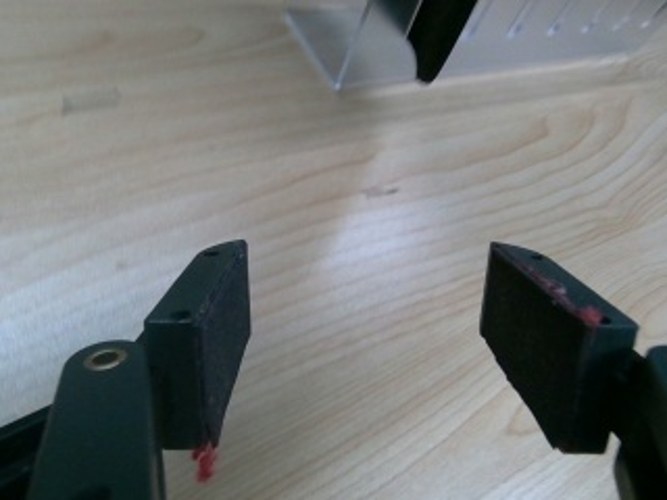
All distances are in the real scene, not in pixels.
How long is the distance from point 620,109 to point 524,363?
12.41 inches

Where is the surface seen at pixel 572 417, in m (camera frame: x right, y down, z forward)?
(0.038, 0.027, 0.072)

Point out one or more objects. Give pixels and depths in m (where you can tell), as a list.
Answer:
- black fabric (440, 32): 0.188 m
- clear stand (372, 40)

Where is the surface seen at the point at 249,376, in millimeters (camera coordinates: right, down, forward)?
(-28, 41, 147)

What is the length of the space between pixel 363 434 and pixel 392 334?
3.9 centimetres

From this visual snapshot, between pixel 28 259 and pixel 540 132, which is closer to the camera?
pixel 28 259

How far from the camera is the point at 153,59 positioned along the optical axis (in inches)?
7.96

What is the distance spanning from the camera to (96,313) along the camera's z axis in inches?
5.54

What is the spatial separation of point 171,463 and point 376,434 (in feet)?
0.214

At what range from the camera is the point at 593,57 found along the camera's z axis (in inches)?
13.60

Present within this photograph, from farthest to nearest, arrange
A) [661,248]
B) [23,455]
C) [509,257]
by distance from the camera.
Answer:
[661,248]
[509,257]
[23,455]

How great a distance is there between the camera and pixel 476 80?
280 millimetres

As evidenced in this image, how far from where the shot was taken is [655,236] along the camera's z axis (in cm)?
26.0

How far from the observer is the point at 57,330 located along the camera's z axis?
134 mm

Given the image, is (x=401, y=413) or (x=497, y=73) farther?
(x=497, y=73)

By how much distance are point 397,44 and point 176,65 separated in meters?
0.109

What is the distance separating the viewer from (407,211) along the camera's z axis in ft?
0.675

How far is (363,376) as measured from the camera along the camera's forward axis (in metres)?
0.160
